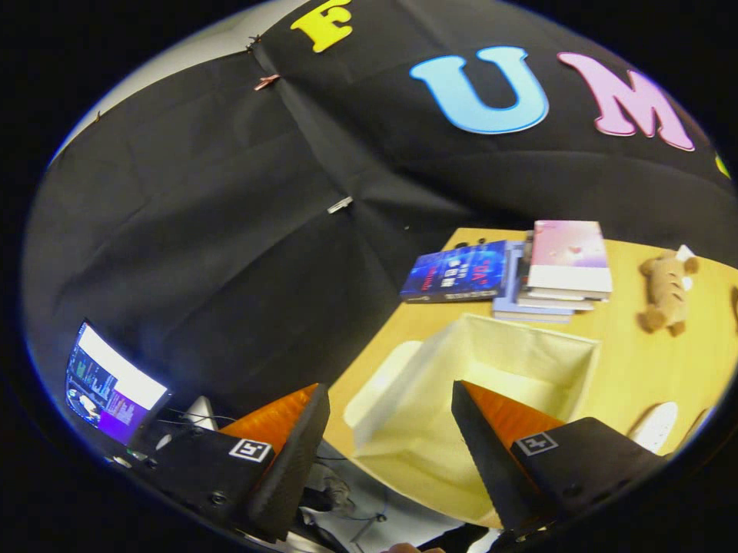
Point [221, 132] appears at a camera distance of 642 millimeters.
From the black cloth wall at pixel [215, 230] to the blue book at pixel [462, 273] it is 760 millimeters.
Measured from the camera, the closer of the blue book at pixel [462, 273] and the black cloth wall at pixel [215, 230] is the blue book.
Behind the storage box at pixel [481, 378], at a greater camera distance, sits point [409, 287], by 292 millimeters.
